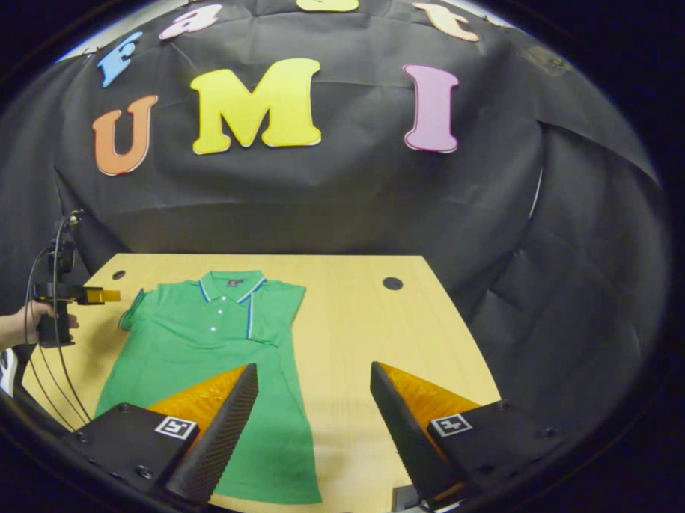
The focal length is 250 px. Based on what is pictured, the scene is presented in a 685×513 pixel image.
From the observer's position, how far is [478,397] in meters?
0.301

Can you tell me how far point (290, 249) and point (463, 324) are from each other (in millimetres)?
532

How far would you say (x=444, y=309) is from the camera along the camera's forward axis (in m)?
0.523

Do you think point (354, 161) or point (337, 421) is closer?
point (337, 421)

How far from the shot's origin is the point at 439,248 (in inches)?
28.62

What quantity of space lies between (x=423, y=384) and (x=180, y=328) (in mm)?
488

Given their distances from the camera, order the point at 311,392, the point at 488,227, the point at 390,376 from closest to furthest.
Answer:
the point at 390,376, the point at 311,392, the point at 488,227

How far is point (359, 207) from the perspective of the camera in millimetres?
643

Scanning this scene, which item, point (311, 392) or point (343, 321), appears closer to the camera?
point (311, 392)

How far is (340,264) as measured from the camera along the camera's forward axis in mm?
685

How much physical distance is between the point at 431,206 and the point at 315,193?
1.080 feet

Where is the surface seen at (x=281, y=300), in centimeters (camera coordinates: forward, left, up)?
(52.3, 13.6, -11.5)

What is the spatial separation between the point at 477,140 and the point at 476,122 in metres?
0.062

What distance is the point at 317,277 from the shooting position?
2.031 ft

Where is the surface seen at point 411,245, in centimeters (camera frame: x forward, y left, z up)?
(72.4, -21.5, 3.9)

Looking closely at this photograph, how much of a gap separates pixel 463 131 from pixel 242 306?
76.2cm

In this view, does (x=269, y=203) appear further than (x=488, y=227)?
No

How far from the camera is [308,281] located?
60.2 cm

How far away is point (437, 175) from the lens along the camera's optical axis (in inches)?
23.08

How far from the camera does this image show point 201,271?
0.606m

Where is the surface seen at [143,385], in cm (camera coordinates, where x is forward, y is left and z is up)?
(25.4, 34.8, -26.6)

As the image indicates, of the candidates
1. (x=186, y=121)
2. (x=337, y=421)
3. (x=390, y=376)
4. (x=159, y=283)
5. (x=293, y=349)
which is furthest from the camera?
(x=159, y=283)

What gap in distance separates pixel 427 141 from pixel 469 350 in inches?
22.06
